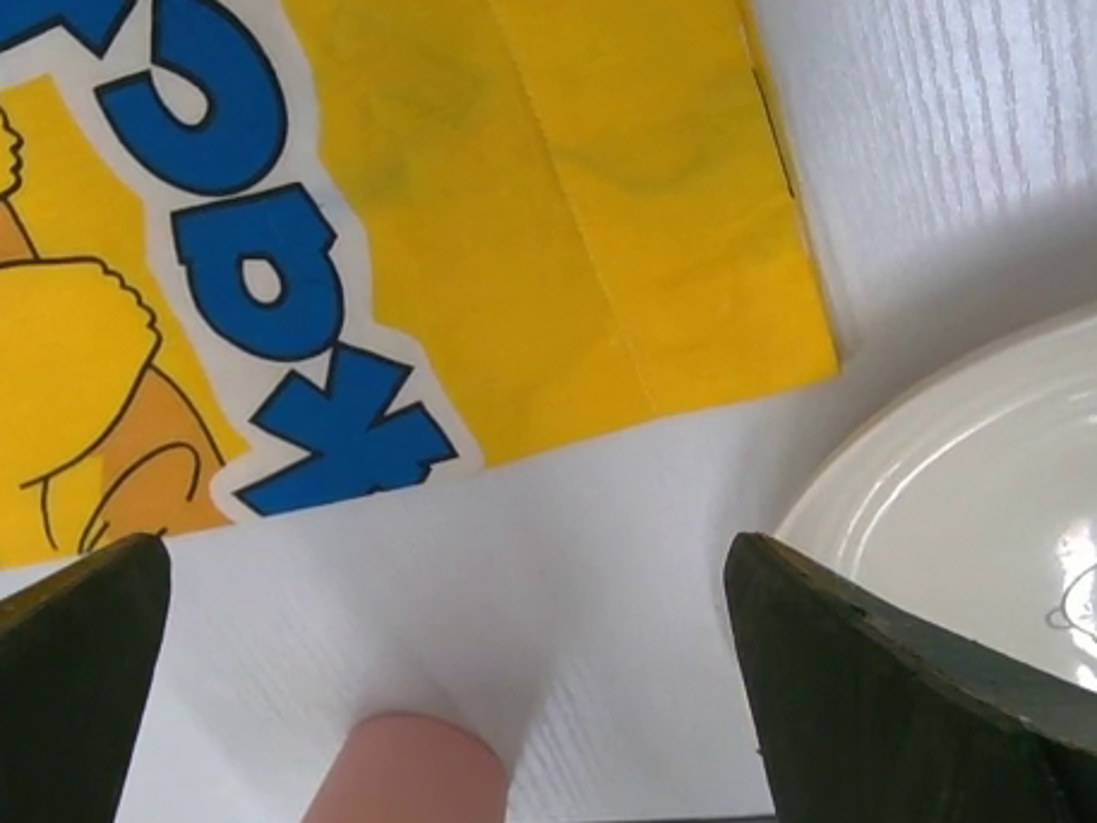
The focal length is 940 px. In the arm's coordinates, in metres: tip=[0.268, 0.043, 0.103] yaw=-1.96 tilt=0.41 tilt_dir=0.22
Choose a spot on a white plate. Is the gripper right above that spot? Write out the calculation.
White plate: pixel (1040, 502)
Spot straight below the gripper: (540, 319)
Gap right in the picture: about 0.119 m
Gap up in the picture: about -0.032 m
Picture right, in the arm's axes = (cos(yaw), sin(yaw)) = (cos(-1.96), sin(-1.96)) = (-0.379, -0.925)
Picture up, in the arm's axes = (-sin(yaw), cos(yaw)) = (0.925, -0.379)
Move = gap right * picture right + gap up * picture up = 0.119 * (-0.379, -0.925) + (-0.032) * (0.925, -0.379) = (-0.075, -0.098) m
Target = tip + move = (0.268, 0.043) + (-0.075, -0.098) = (0.193, -0.055) m
Length of the move = sqrt((-0.075)^2 + (-0.098)^2) = 0.123 m
Lined up (within 0.02 m)? 0.123 >= 0.02, so no
